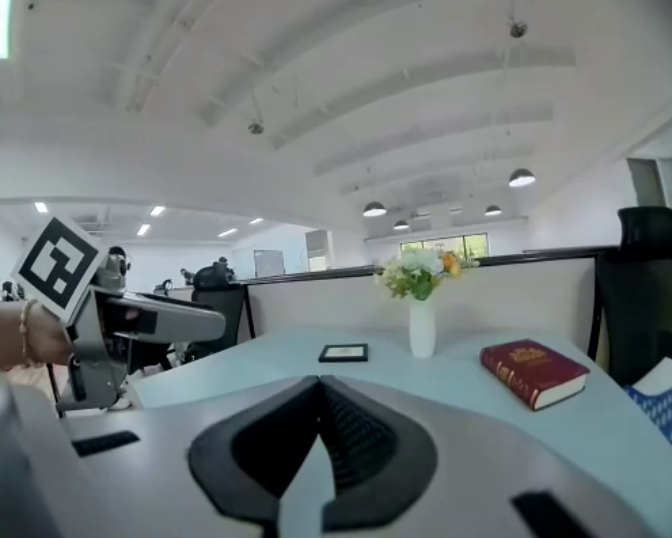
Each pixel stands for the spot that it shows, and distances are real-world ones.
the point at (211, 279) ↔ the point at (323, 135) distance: 3.6 metres
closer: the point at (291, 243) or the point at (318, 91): the point at (318, 91)
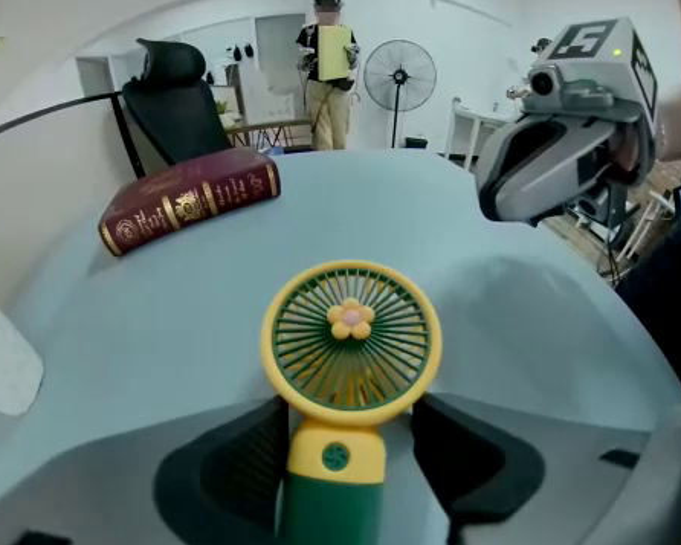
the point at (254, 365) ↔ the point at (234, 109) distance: 1.5 metres
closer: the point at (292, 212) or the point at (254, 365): the point at (254, 365)
